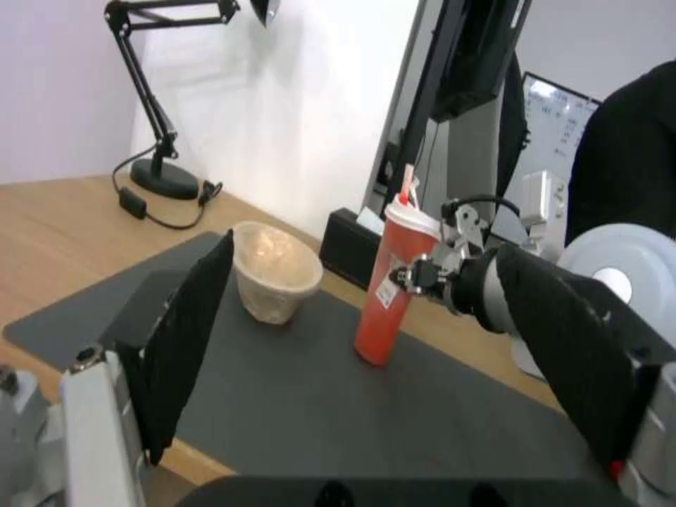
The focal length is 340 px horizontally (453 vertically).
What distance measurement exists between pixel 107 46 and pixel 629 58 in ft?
10.510

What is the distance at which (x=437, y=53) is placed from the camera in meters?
0.947

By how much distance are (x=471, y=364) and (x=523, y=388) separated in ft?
0.360

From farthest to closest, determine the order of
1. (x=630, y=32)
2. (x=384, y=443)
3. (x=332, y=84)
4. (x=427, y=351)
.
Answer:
(x=630, y=32) → (x=332, y=84) → (x=427, y=351) → (x=384, y=443)

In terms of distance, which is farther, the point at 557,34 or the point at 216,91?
the point at 557,34

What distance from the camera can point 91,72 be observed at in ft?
2.894

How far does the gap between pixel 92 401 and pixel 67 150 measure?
3.597 feet

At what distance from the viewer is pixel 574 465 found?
1.677 feet

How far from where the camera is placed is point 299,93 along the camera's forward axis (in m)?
0.892

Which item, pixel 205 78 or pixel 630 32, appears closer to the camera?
pixel 205 78

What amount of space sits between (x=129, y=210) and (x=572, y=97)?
2.848 meters

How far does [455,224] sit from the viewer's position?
0.454 metres

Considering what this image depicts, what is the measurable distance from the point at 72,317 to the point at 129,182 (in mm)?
442

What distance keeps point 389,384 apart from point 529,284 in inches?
16.11

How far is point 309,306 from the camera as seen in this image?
0.597 metres

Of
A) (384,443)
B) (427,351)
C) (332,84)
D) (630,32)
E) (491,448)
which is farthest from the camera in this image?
(630,32)

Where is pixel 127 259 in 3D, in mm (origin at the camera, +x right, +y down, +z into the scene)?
(-307, 3, 500)

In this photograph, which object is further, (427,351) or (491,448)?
(427,351)

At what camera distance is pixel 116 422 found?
66 mm

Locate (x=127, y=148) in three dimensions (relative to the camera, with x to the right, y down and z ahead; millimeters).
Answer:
(-619, -241, 1004)

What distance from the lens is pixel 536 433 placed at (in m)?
0.543

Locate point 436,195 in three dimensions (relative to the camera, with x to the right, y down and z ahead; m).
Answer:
(0.883, -0.408, 3.039)

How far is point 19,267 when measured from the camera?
1.313 feet
